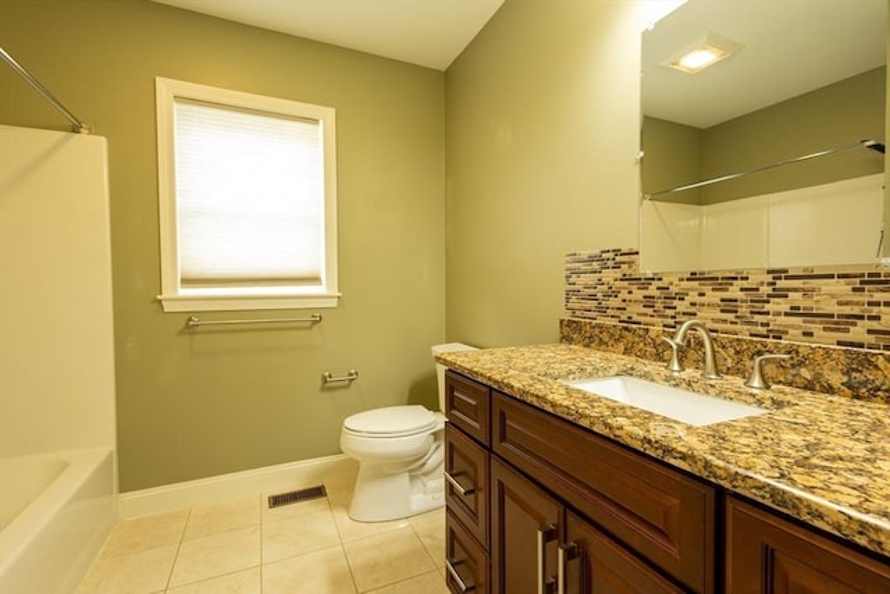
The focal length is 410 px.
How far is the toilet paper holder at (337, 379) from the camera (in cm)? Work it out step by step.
Edge pixels: (320, 379), (358, 376)
True size ≈ 22.0 cm
Size in pixels = √((358 - 320)² + (379 - 376)²) = 38 px
Depth = focal length · true size / size in pixels = 410 · 22.0 / 38 = 237.4 cm
